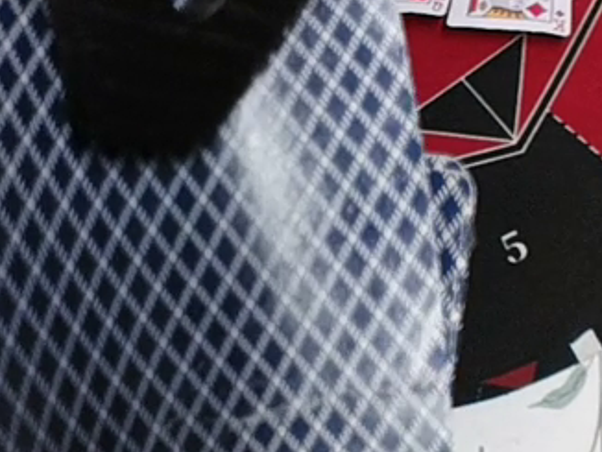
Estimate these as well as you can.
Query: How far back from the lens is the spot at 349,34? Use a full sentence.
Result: Along the camera's viewing axis, the spot at 349,34 is 2.7 in out.
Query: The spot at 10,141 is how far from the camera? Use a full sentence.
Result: Looking through the camera, the spot at 10,141 is about 2.0 in away.
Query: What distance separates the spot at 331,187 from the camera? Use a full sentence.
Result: In camera coordinates, the spot at 331,187 has a depth of 2.6 in.
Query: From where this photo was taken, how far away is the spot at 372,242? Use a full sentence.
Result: The spot at 372,242 sits 2.7 in from the camera.
